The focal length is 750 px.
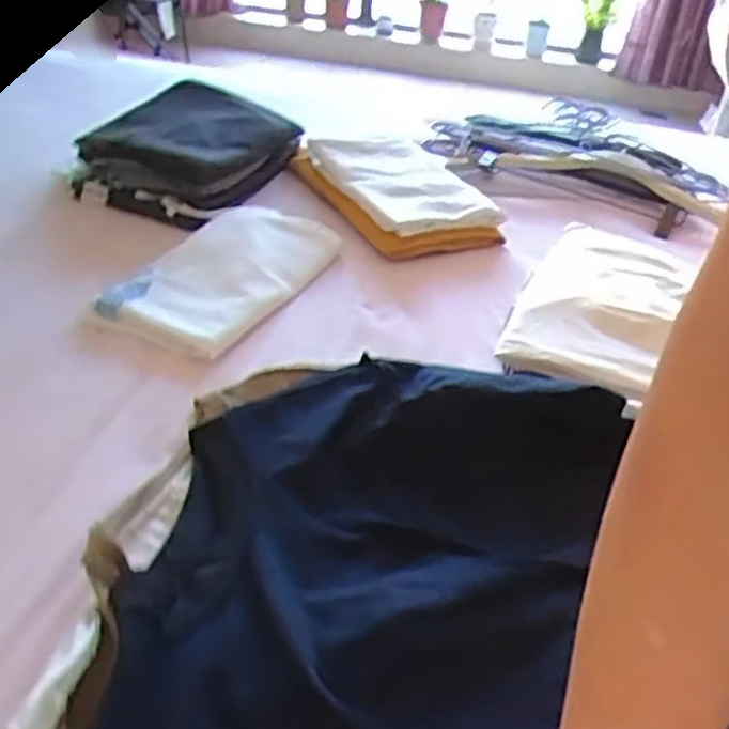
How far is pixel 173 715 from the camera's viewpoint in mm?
377

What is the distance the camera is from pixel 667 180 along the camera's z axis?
41.63 inches

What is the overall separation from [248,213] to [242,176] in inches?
3.87

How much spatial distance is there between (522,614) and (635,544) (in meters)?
0.175

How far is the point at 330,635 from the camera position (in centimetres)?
41.7

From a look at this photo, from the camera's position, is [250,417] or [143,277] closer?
[250,417]

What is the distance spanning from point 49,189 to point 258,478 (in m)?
0.500

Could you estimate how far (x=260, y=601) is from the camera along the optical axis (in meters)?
0.447

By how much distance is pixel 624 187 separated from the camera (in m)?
1.017

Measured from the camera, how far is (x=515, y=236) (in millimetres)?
888

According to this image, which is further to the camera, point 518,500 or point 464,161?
point 464,161

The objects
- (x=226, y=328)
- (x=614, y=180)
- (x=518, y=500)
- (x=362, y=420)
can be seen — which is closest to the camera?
(x=518, y=500)

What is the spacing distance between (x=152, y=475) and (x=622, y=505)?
361mm

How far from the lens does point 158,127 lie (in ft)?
2.834

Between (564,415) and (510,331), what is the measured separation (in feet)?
0.497

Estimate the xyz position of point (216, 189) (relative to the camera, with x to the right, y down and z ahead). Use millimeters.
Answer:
(-168, -198, 844)

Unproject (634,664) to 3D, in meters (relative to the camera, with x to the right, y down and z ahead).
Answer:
(0.098, 0.109, 0.270)

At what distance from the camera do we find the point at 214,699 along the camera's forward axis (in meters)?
0.389

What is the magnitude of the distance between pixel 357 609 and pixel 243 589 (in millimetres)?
73

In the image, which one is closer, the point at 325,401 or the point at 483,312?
the point at 325,401

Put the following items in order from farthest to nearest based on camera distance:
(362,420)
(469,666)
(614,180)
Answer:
(614,180) > (362,420) > (469,666)

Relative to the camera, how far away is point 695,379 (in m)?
0.273

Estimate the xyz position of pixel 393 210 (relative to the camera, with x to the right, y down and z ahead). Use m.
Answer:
(0.033, -0.173, 0.833)
